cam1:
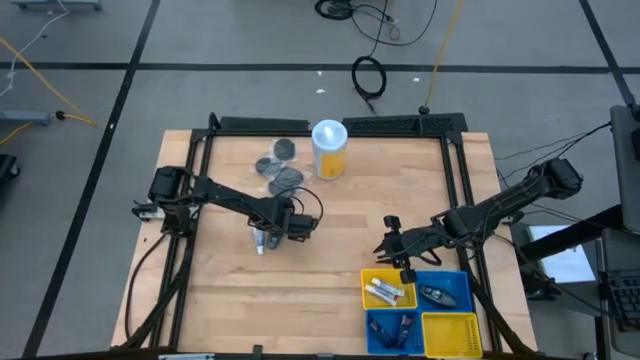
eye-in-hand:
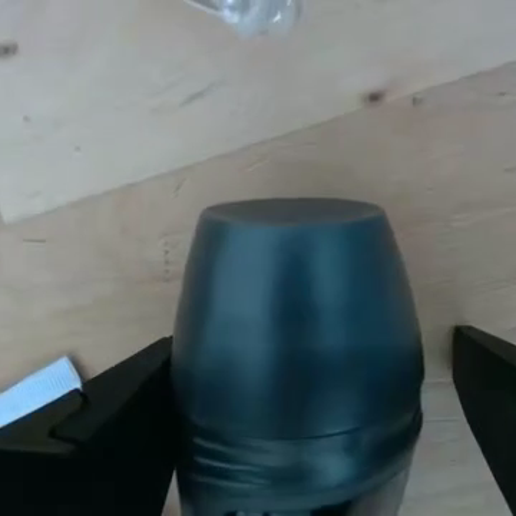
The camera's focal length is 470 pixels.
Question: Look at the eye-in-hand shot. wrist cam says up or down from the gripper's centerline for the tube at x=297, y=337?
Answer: up

